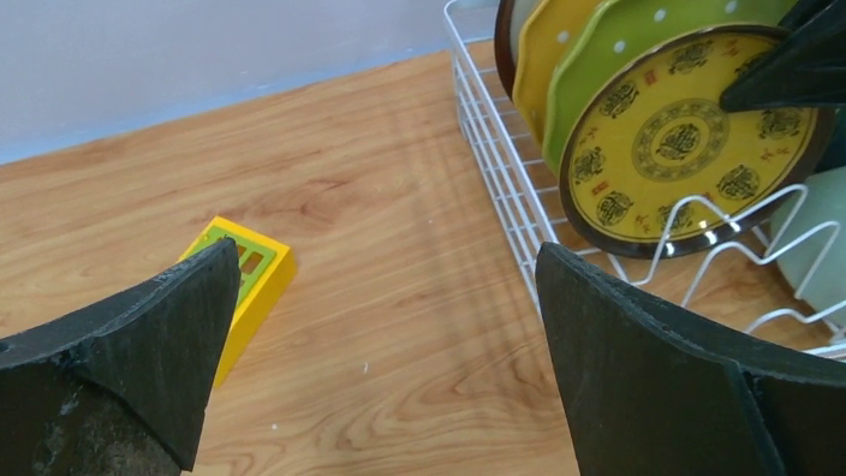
Q1. Is the statement 'the yellow toy block near (268, 266) is to the left of the gripper, as the camera sees it' false or true?
(A) true
(B) false
A1. A

Q2. Would pulling the yellow toy block near (268, 266) to the left bring it closer to the centre of the photo?
(A) no
(B) yes
A2. A

